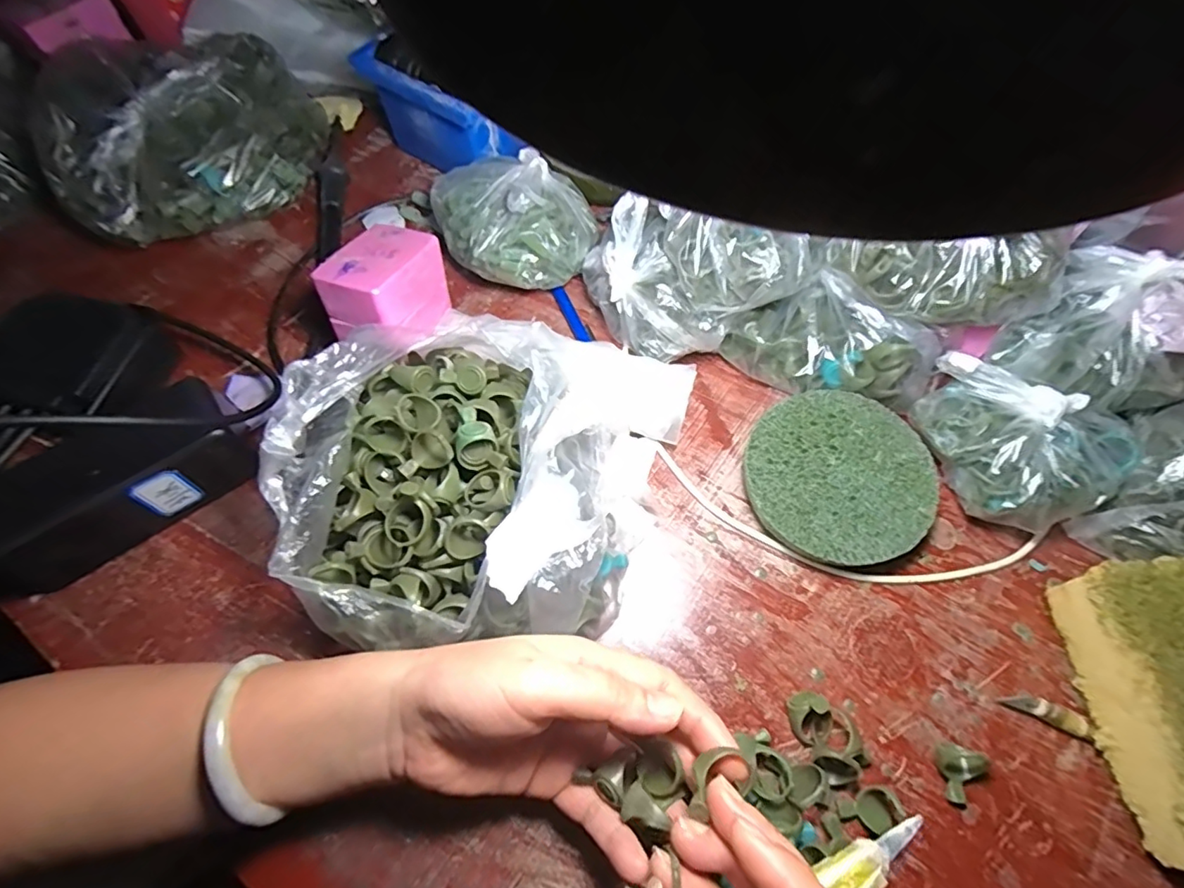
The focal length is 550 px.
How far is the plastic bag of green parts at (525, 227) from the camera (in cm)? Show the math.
Edge pixels: (434, 218), (595, 218)
Actual span ≈ 11.7 cm
Apparent span = 595 - 434 = 161 px
Distance from the camera = focal length · actual span / apparent span = 550 · 11.7 / 161 = 40.0 cm
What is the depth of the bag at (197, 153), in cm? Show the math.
Edge pixels: (30, 137), (327, 137)
Actual span ≈ 23.8 cm
Apparent span = 327 - 30 = 297 px
Distance from the camera = focal length · actual span / apparent span = 550 · 23.8 / 297 = 44.1 cm
